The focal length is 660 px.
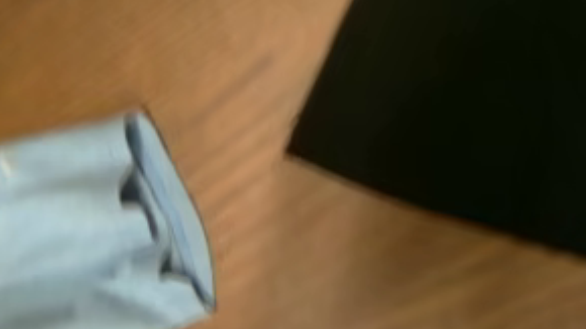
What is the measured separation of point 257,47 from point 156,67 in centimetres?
4.8

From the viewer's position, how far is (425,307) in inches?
11.44

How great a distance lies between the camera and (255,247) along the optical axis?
0.298m

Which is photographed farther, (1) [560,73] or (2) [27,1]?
(2) [27,1]

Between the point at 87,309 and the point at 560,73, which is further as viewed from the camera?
the point at 87,309

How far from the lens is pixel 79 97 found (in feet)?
0.996

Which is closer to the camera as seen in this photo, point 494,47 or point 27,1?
point 494,47

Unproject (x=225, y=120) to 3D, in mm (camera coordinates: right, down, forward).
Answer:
(-31, -20, 296)

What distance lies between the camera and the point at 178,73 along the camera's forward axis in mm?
297

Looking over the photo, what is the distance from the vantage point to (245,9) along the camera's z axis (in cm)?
29.2

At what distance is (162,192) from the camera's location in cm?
30.0

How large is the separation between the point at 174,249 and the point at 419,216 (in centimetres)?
11.1

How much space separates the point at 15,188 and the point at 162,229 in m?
0.076

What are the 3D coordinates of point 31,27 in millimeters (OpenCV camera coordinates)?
(-125, -66, 304)

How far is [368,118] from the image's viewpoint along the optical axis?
0.287 m

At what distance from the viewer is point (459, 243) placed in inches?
11.31

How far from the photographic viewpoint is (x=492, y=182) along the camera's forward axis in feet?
0.927

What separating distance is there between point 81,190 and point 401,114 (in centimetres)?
14.9

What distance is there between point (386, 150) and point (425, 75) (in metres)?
0.035

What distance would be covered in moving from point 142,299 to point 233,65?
11.7 centimetres

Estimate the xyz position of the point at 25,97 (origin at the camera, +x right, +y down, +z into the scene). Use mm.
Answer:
(-130, -32, 307)
